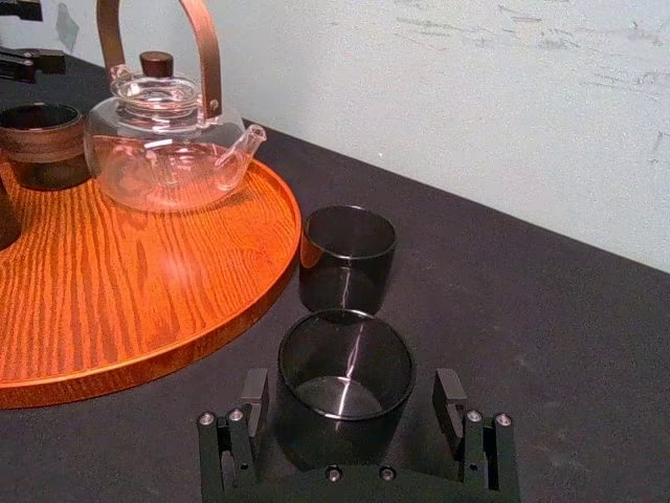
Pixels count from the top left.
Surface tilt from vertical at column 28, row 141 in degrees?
0

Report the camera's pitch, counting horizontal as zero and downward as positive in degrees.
36

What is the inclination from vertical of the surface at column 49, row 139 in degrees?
2

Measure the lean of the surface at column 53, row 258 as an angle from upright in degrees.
90

